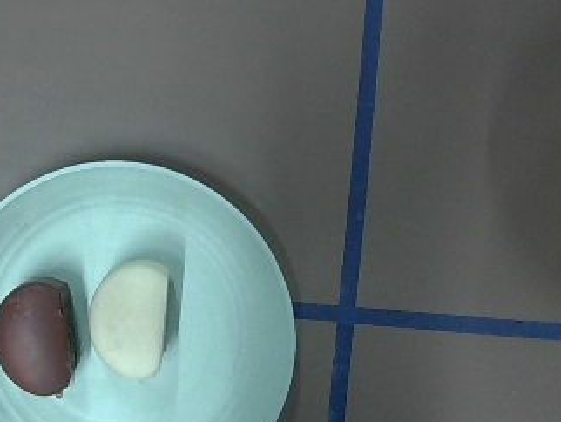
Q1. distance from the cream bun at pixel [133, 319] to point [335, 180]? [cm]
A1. Just about 14.3 cm.

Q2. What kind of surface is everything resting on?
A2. It is a plain, flat grey-brown surface marked with crossing blue lines.

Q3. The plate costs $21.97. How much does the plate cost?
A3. $21.97

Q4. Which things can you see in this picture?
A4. A pale turquoise plate holding a dark brown rounded piece and a cream rounded piece, with blue lines on the surface around it.

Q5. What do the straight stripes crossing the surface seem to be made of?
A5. Probably tape

